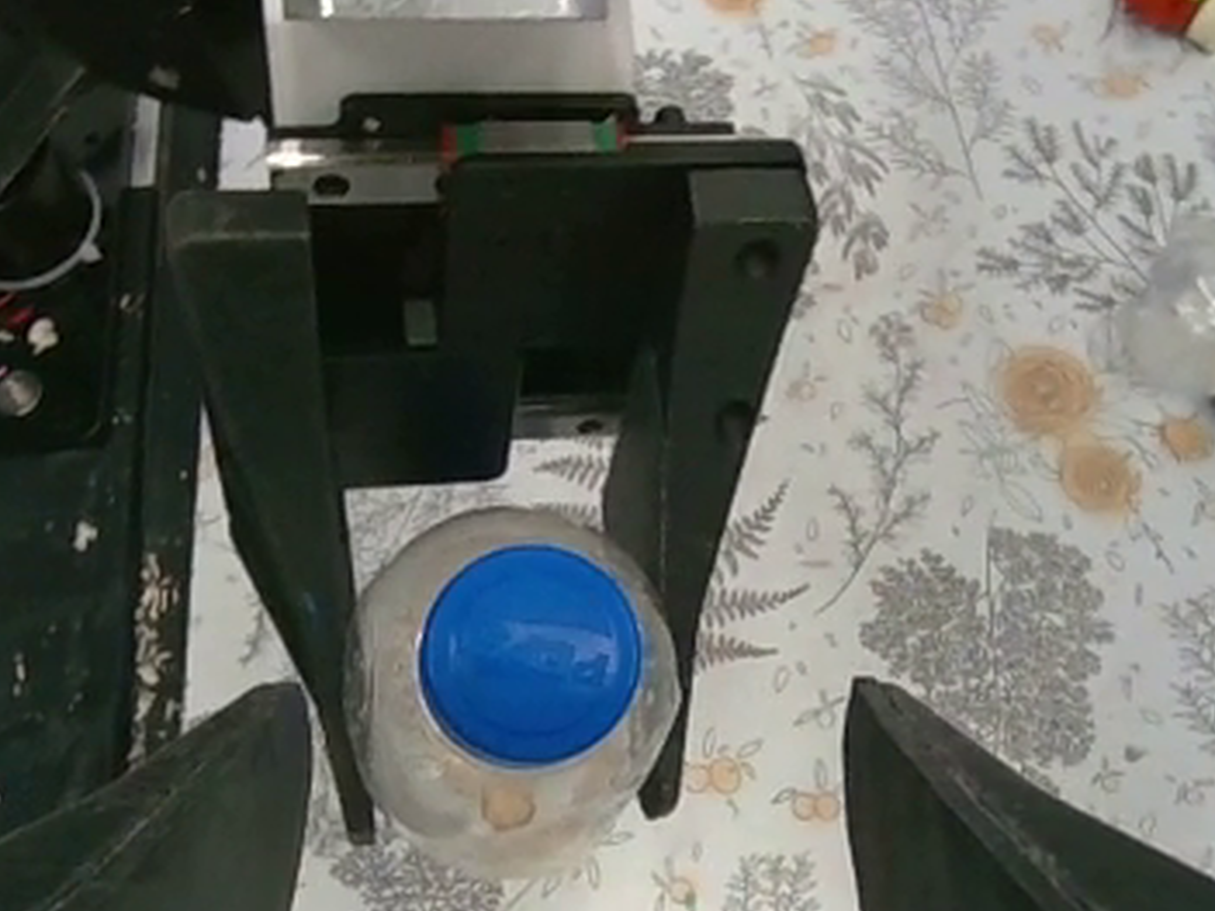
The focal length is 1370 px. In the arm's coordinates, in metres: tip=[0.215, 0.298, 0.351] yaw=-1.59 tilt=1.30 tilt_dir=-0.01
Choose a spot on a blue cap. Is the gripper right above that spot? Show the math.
Blue cap: pixel (531, 646)
Going straight down, the gripper lands at: (589, 790)
Error right in the image: about -0.007 m
Error up in the image: about 0.018 m
Image right, in the arm's axes = (cos(yaw), sin(yaw)) = (cos(-1.59), sin(-1.59)) = (-0.019, -1.000)
Image up, in the arm's axes = (-sin(yaw), cos(yaw)) = (1.000, -0.019)
Move = error right * image right + error up * image up = -0.007 * (-0.019, -1.000) + 0.018 * (1.000, -0.019) = (0.018, 0.007) m
Target = tip + move = (0.215, 0.298) + (0.018, 0.007) = (0.233, 0.305) m
Distance to move = sqrt(0.018^2 + 0.007^2) = 0.019 m
Lined up (within 0.02 m)? 0.019 < 0.02, so yes
